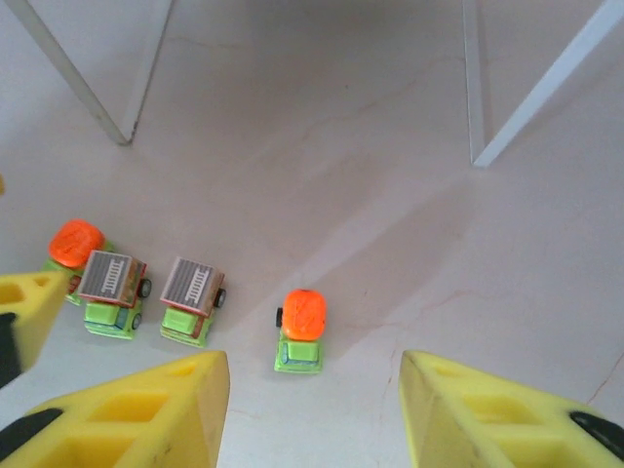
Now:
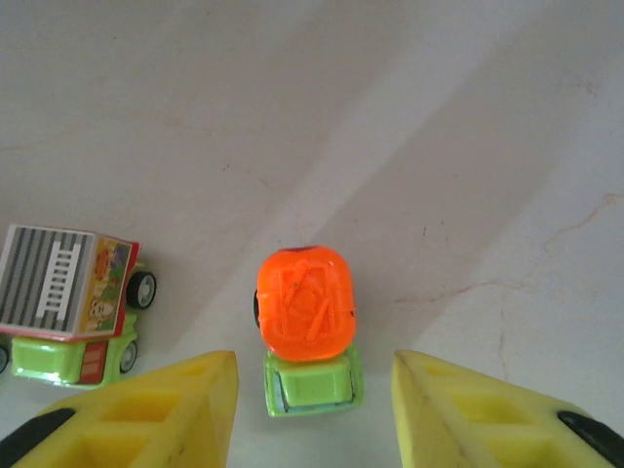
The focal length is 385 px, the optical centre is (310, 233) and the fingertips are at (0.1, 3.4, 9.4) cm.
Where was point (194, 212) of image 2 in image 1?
[251, 262]
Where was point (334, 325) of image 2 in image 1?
[315, 325]
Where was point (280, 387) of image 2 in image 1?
[286, 350]
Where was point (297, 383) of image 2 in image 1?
[294, 348]
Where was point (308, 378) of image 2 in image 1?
[299, 347]
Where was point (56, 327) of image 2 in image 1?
[193, 306]
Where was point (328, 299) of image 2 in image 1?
[314, 314]
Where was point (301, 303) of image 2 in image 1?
[303, 313]
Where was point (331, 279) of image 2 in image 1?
[317, 306]
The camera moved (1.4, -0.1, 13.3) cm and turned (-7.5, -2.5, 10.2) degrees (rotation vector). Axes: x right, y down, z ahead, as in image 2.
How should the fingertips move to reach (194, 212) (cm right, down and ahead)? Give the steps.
Same point in image 1: (251, 262)
Lens distortion: small
With the camera's turn undone = (251, 262) rotated by (7.5, 2.5, -10.2) degrees = (270, 220)
Shift in x = 270 - 194 = 76 px
Pixels from centre = 270 - 310 = -40 px
Depth = (focal length * move right - pixels from centre * move ahead) / shift = (385 * 1.4 - (-40) * 13.3) / 76 = (539 - (-532)) / 76 = 1071 / 76 = 14.1 cm
Right of the camera = (x - centre x) * depth / focal length = (194 - 310) * 14.1 / 385 = -4.2 cm
Down from the camera = (y - centre y) * depth / focal length = (212 - 233) * 14.1 / 385 = -0.8 cm
Offset = (right, down, depth) - fingertips = (-4.2, -0.8, 14.1) - (0.1, 3.4, 9.4) = (-4.3, -4.2, 4.7) cm
Would the fingertips close on that exact spot? no
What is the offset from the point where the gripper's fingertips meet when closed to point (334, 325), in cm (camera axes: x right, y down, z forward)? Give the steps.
Same point in image 1: (315, 325)
Lens distortion: small
With the camera's turn undone = (315, 325) rotated by (7.5, 2.5, -10.2) degrees = (343, 270)
Shift in y = 270 - 325 = -55 px
Pixels from centre = 270 - 233 = 37 px
Depth = (focal length * move down - pixels from centre * move ahead) / shift = (385 * (-0.1) - 37 * 13.3) / (-55) = (-38.5 - 492.1) / (-55) = -530.6 / (-55) = 9.6 cm
Right of the camera = (x - centre x) * depth / focal length = (334 - 310) * 9.6 / 385 = 0.6 cm
Down from the camera = (y - centre y) * depth / focal length = (325 - 233) * 9.6 / 385 = 2.3 cm
Offset = (right, down, depth) - fingertips = (0.6, 2.3, 9.6) - (0.1, 3.4, 9.4) = (0.5, -1.1, 0.2) cm
Would the fingertips close on that exact spot? maybe
